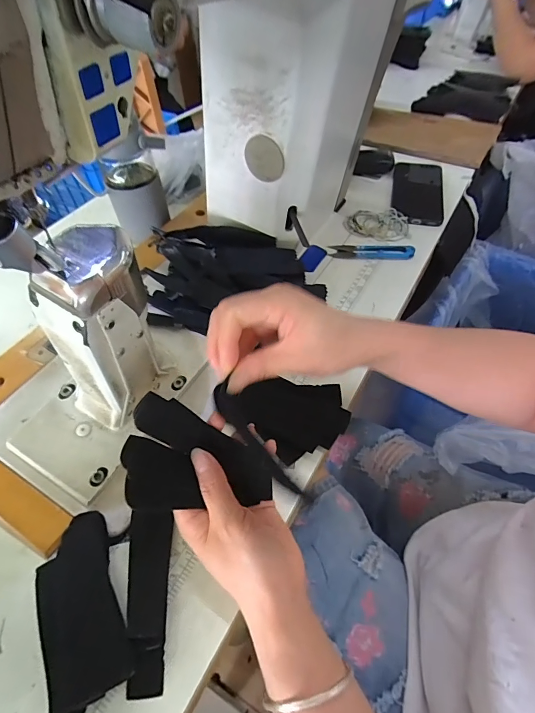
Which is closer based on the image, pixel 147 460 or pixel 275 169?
pixel 147 460

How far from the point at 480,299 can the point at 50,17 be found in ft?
2.976

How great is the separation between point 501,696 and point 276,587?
15.4 cm

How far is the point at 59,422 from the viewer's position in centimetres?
34.8

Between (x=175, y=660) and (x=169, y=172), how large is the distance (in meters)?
0.596

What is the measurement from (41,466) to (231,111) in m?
0.384

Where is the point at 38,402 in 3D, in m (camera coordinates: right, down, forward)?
(-0.223, 0.045, 0.363)

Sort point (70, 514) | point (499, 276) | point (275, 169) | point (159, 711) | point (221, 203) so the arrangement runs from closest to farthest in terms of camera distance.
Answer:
point (159, 711)
point (70, 514)
point (275, 169)
point (221, 203)
point (499, 276)

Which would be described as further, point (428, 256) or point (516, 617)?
point (428, 256)

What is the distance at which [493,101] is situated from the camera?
0.797 m

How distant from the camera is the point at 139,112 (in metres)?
0.596

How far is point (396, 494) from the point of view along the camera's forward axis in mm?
544

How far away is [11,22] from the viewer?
0.398ft

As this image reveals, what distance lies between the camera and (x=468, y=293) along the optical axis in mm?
781

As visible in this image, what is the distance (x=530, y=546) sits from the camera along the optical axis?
0.291 metres

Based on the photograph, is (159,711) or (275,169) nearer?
(159,711)

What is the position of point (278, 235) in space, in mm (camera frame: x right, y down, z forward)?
(13, -153, 470)

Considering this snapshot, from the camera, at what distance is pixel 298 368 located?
26.3 centimetres

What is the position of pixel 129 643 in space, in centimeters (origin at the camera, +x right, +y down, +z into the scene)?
(-9.6, 20.0, 26.0)

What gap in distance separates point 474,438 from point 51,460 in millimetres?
531

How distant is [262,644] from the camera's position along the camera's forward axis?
0.242 m

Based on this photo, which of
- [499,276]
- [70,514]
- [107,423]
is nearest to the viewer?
[70,514]

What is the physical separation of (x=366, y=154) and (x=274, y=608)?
0.707m
